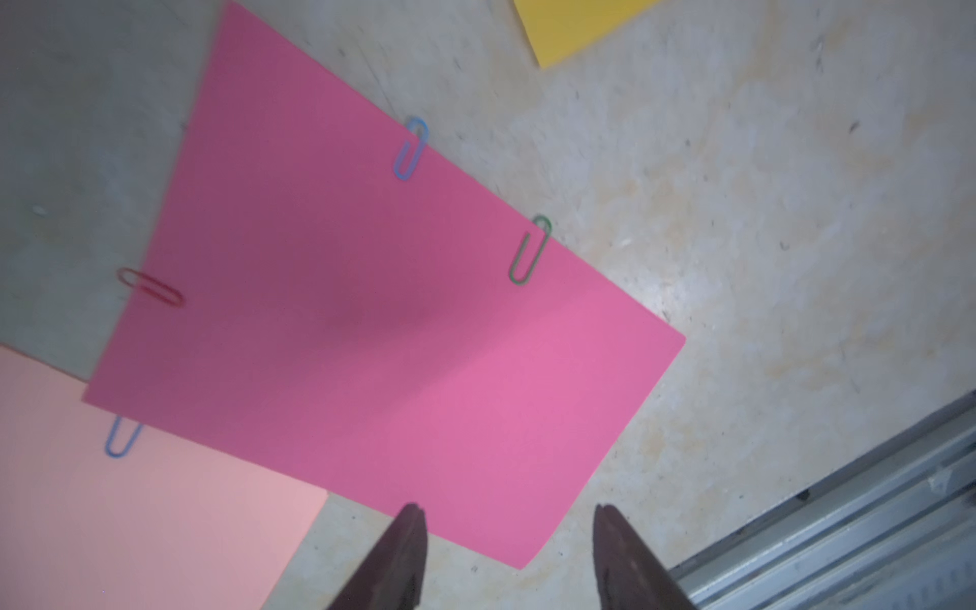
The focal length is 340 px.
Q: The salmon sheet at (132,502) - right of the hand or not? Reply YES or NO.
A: NO
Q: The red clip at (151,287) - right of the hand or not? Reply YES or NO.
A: NO
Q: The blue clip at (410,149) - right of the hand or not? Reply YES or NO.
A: NO
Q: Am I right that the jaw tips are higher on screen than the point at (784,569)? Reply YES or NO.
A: YES.
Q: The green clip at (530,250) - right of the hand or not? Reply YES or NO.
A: YES
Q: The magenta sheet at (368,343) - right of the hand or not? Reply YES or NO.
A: NO
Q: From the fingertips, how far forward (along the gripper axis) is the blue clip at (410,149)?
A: About 3.0 in.
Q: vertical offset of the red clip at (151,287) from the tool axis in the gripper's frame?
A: Up by 1.7 in.
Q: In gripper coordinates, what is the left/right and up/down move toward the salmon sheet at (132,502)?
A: Left by 6.3 in; down by 1.7 in.
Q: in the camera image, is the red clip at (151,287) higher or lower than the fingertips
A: Higher.
